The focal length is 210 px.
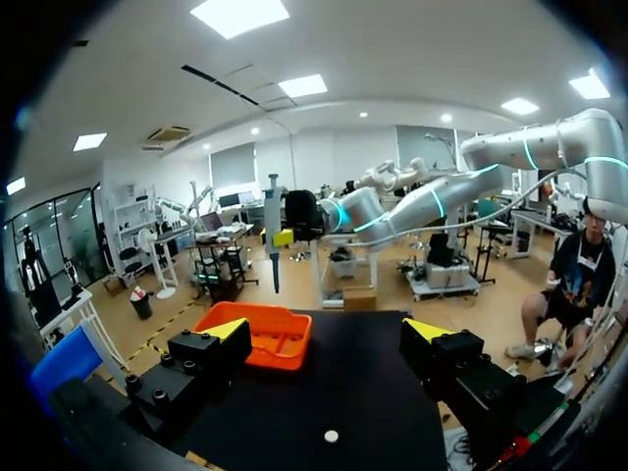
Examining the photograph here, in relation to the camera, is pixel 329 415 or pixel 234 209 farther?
pixel 234 209

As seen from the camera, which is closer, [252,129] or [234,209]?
[252,129]

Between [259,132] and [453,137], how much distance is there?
4911 millimetres

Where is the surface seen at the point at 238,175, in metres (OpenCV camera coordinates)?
(-2.398, -1.989, 5.304)

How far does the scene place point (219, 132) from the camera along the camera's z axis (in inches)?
131.94

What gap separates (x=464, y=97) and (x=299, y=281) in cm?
393.3

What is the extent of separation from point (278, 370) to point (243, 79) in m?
2.865

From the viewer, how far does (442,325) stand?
146.2 cm

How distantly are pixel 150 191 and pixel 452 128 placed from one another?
7.532 metres

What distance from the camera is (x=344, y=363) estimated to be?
0.428 metres

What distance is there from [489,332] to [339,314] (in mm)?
1541

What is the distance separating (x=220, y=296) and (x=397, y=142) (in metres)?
4.922

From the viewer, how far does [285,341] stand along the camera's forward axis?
0.516 meters

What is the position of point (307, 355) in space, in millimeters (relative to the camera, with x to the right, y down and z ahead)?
(-40, 271, 462)

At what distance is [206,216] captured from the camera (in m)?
2.015

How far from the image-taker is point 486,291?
5.717ft

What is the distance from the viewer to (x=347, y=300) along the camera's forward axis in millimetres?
1622

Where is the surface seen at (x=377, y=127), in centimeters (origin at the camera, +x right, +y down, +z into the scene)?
(130.9, -291.3, 441.1)

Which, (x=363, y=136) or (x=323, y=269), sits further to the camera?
(x=363, y=136)

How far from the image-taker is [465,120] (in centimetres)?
314.7

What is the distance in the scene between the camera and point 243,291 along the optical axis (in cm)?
233.1

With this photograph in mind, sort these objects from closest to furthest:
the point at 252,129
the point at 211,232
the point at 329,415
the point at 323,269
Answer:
the point at 329,415 < the point at 211,232 < the point at 323,269 < the point at 252,129

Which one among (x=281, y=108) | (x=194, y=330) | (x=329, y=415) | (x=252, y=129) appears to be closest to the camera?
(x=329, y=415)
